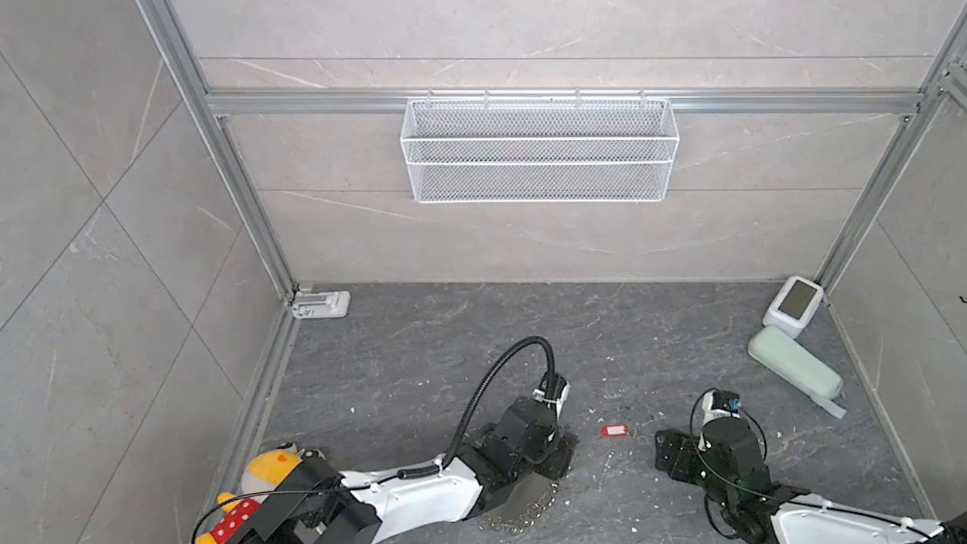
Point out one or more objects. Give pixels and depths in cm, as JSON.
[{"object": "white corner bracket", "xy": [309, 303], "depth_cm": 117.7}, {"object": "white digital timer", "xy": [793, 306], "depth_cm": 114.2}]
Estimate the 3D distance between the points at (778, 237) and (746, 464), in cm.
66.2
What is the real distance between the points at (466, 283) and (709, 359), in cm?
53.6
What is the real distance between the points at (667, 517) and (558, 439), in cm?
25.2
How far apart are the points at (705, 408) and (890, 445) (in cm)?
46.0
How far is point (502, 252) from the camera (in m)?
1.20
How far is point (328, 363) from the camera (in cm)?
110.5
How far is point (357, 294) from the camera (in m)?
1.22
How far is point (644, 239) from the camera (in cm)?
119.2
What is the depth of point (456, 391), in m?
1.06
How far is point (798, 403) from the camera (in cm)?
104.2
